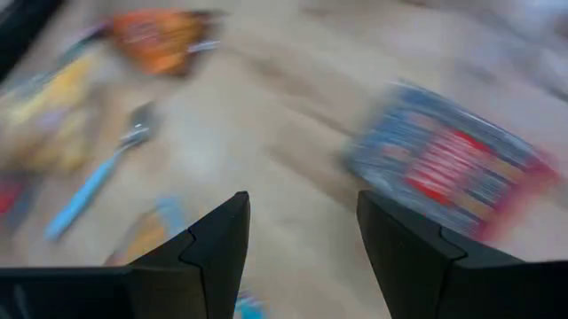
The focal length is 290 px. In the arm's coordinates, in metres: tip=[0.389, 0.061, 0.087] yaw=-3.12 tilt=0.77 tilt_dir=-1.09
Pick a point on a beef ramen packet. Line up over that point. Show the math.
Beef ramen packet: at (456, 168)
Spot straight below the gripper: (354, 225)
Offset right in the image ≈ 0.058 m
Offset up in the image ≈ 0.022 m
Image right, in the arm's axes = (cos(yaw), sin(yaw)) = (cos(-3.12), sin(-3.12)) = (-1.000, -0.022)
Image up, in the arm's axes = (-sin(yaw), cos(yaw)) = (0.022, -1.000)
Move = offset right × image right + offset up × image up = 0.058 × (-1.000, -0.022) + 0.022 × (0.022, -1.000) = (-0.058, -0.023) m
New position = tip + move = (0.389, 0.061) + (-0.058, -0.023) = (0.331, 0.038) m
Distance to move = √((-0.058)² + (-0.023)²) = 0.062 m
Lined up already (within 0.02 m)? 0.062 ≥ 0.02, so no
